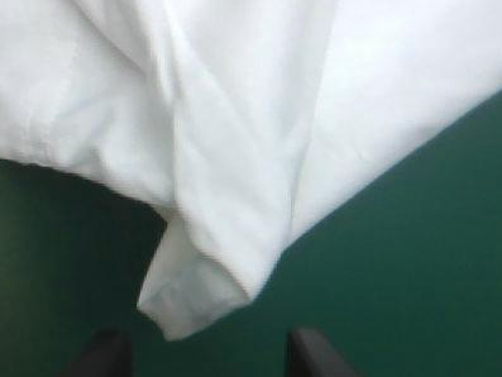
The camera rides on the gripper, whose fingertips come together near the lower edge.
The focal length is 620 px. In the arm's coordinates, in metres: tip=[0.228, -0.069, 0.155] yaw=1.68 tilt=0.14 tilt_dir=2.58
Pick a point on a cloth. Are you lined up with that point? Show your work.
Cloth: pixel (233, 81)
Spot straight below the gripper: (202, 309)
Error right in the image ≈ 0.009 m
Error up in the image ≈ 0.053 m
Image right, in the arm's axes = (cos(yaw), sin(yaw)) = (cos(1.68), sin(1.68)) = (-0.109, 0.994)
Image up, in the arm's axes = (-sin(yaw), cos(yaw)) = (-0.994, -0.109)
Move = error right × image right + error up × image up = 0.009 × (-0.109, 0.994) + 0.053 × (-0.994, -0.109) = (-0.054, 0.003) m
Goal = tip + move = (0.228, -0.069) + (-0.054, 0.003) = (0.174, -0.066) m
Distance to move = √((-0.054)² + 0.003²) = 0.054 m
Lined up (within 0.02 m)? 0.054 ≥ 0.02, so no
